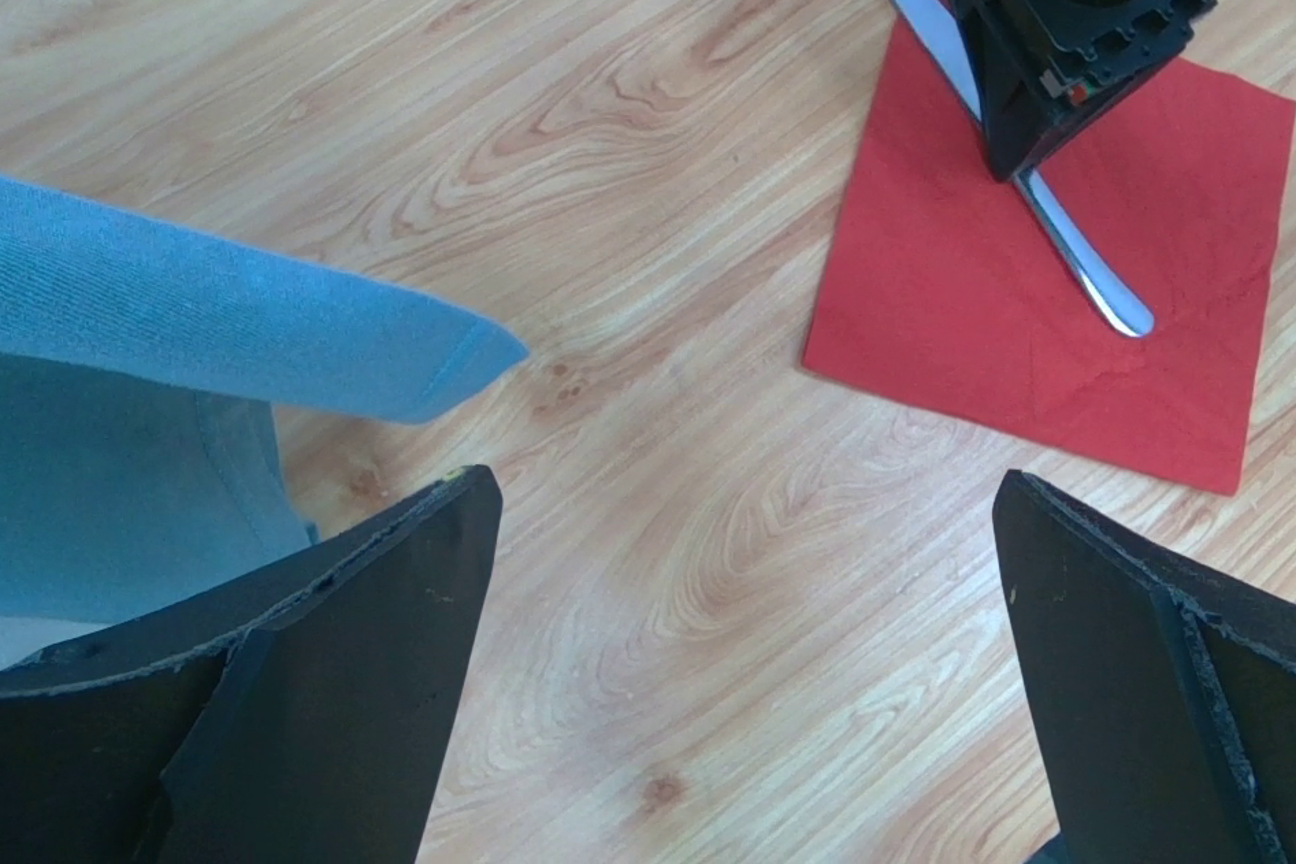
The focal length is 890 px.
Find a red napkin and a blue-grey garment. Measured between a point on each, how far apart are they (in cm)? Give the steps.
Red napkin: at (960, 327), depth ≈ 39.6 cm
Blue-grey garment: at (89, 338), depth ≈ 13.3 cm
Difference across the image ≈ 19.4 cm
Depth difference = 39.6 − 13.3 = 26.3 cm
Distance = √(difference across the image² + depth difference²) = √(19.4² + 26.3²) = 32.7 cm
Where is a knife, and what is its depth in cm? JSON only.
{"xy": [917, 3], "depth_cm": 42.1}
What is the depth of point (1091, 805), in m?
0.107
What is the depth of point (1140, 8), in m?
0.317
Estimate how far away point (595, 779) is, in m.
0.355
